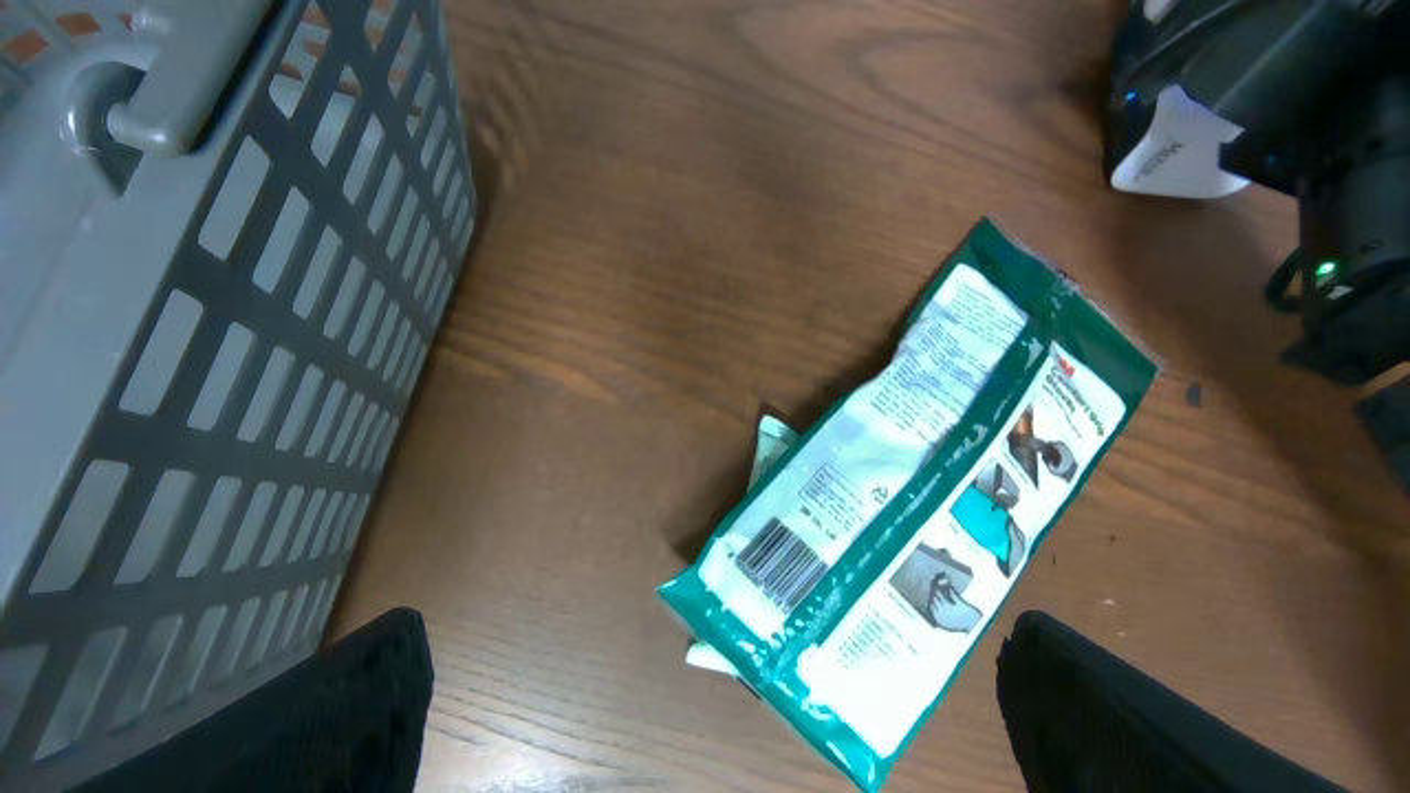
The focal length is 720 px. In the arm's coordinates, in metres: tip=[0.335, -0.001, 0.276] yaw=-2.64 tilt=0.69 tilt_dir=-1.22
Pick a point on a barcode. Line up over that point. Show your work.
Barcode: at (781, 562)
Where the gripper would land: (637, 585)
Gap right in the picture ≈ 0.067 m
Gap up in the picture ≈ 0.012 m
Picture right, in the arm's axes = (cos(yaw), sin(yaw)) = (cos(-2.64), sin(-2.64)) = (-0.877, -0.481)
Picture up, in the arm's axes = (-sin(yaw), cos(yaw)) = (0.481, -0.877)
Move = gap right × picture right + gap up × picture up = 0.067 × (-0.877, -0.481) + 0.012 × (0.481, -0.877) = (-0.053, -0.043) m
Goal = tip + move = (0.335, -0.001) + (-0.053, -0.043) = (0.282, -0.044) m
Length of the move = √((-0.053)² + (-0.043)²) = 0.068 m
Already lined up (within 0.02 m)? 0.068 ≥ 0.02, so no
